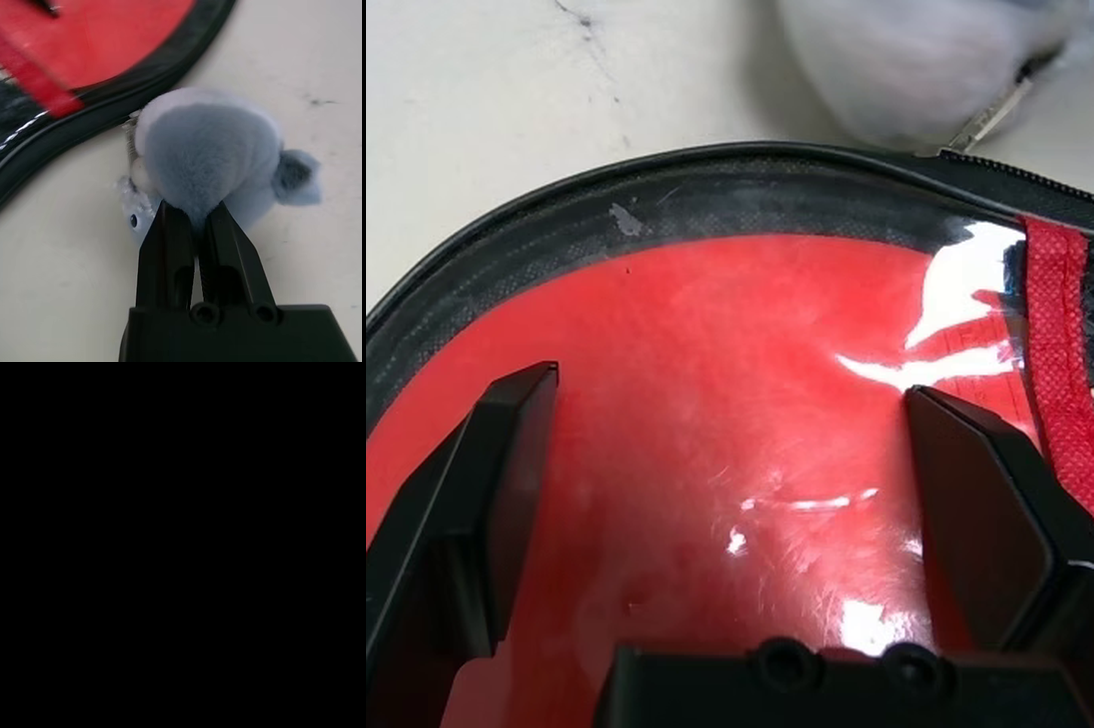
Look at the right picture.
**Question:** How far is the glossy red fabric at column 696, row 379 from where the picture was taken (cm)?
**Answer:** around 13.0 centimetres

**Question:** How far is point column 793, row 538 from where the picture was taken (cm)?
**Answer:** around 11.9 centimetres

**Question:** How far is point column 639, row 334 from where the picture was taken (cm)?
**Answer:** around 13.3 centimetres

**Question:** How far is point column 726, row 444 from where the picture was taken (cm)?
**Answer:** around 12.5 centimetres

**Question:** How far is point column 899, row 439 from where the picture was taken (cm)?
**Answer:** around 12.7 centimetres

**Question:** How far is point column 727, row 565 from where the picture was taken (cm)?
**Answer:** around 11.7 centimetres

